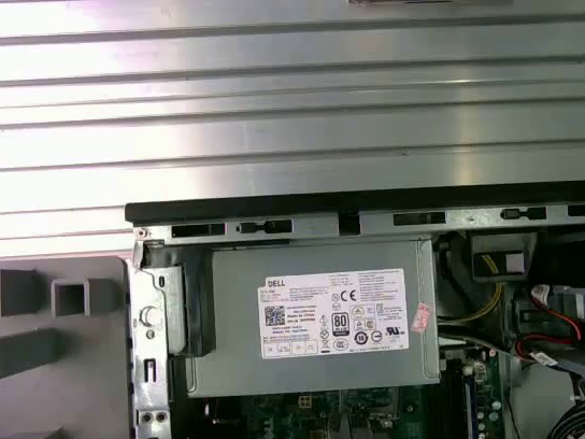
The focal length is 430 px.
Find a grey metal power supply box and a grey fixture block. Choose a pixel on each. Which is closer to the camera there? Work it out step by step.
Grey metal power supply box: at (315, 316), depth ≈ 22.4 cm
Grey fixture block: at (6, 355), depth ≈ 31.5 cm
Depths: 22.4 < 31.5
Closer to the camera: grey metal power supply box
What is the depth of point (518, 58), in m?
0.392
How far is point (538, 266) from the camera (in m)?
0.324
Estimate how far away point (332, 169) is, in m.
0.387
